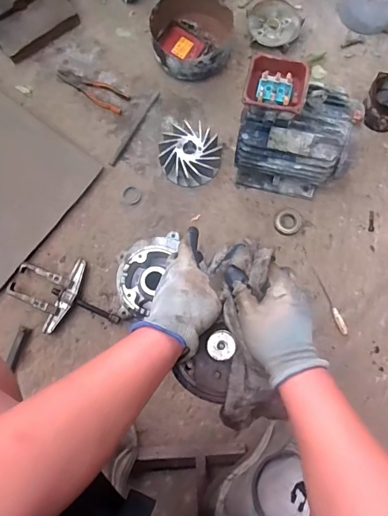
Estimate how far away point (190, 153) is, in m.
0.848
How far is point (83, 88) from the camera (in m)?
0.935
